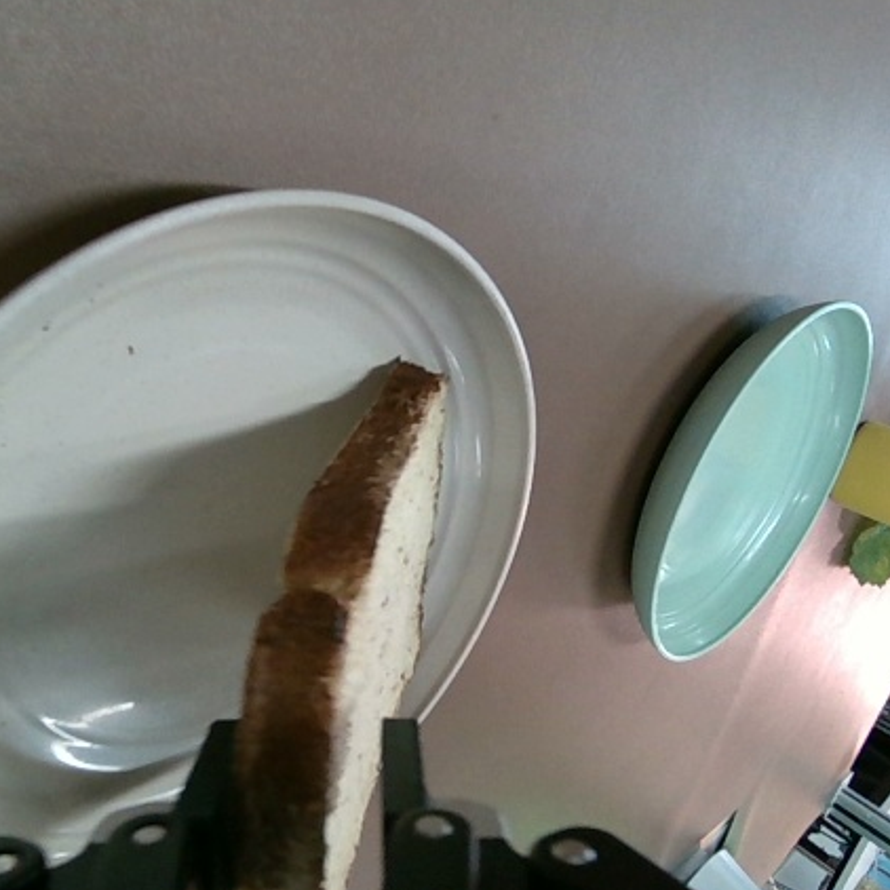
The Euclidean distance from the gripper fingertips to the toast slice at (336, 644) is 48 millimetres.
